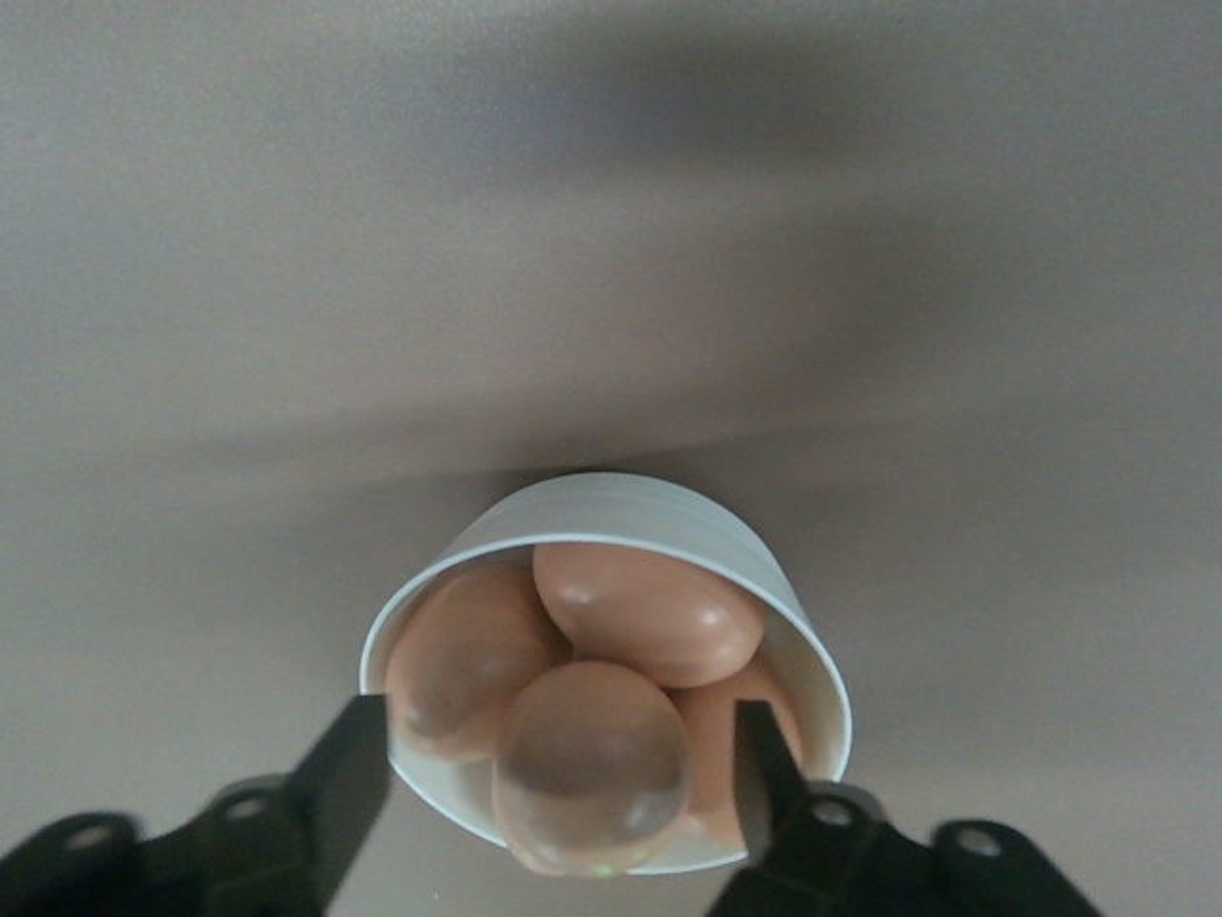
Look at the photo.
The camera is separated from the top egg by 15 centimeters.
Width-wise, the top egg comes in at 4 centimeters.
